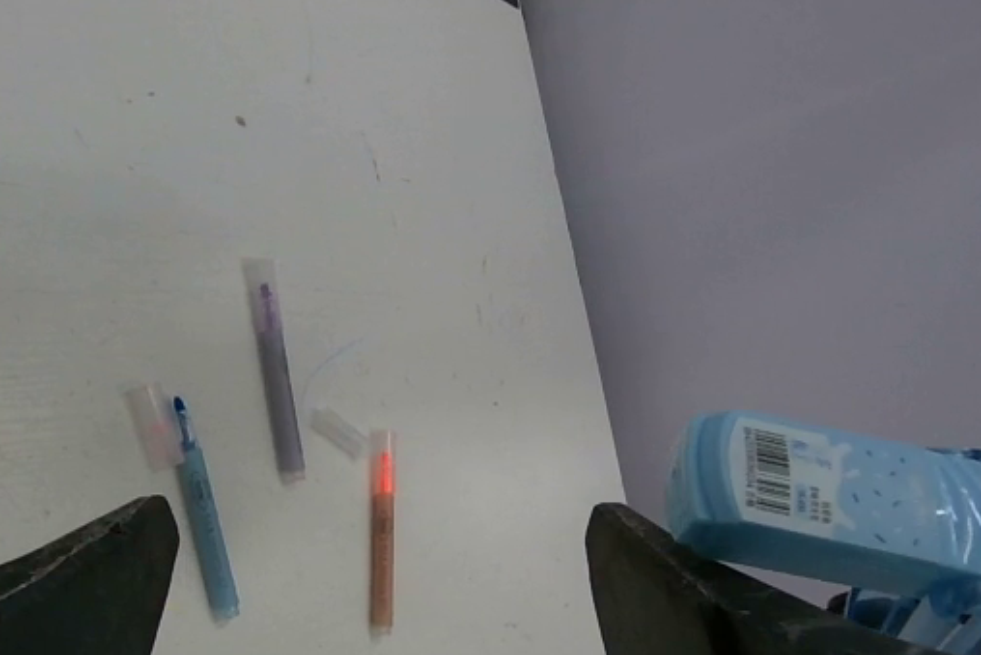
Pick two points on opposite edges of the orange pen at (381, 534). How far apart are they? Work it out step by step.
True size ≈ 11.9 cm
Endpoints: (381, 632), (383, 431)
Apparent size = √((383 - 381)² + (632 - 431)²) = 201 px
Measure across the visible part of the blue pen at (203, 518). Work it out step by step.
True size ≈ 10.6 cm
Endpoints: (175, 399), (228, 619)
Apparent size = √((228 - 175)² + (619 - 399)²) = 226 px
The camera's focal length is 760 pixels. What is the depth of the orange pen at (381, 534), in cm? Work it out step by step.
Depth = focal length · true size / apparent size = 760 · 11.9 / 201 = 45.0 cm
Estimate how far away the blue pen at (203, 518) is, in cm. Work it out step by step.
Depth = focal length · true size / apparent size = 760 · 10.6 / 226 = 35.6 cm
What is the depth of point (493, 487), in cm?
55.1
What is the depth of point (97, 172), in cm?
34.3
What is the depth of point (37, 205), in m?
0.32
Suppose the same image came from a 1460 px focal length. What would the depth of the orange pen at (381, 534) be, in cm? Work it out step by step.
Depth = focal length · true size / apparent size = 1460 · 11.9 / 201 = 86.4 cm
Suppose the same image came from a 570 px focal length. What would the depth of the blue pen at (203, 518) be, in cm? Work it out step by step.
Depth = focal length · true size / apparent size = 570 · 10.6 / 226 = 26.7 cm
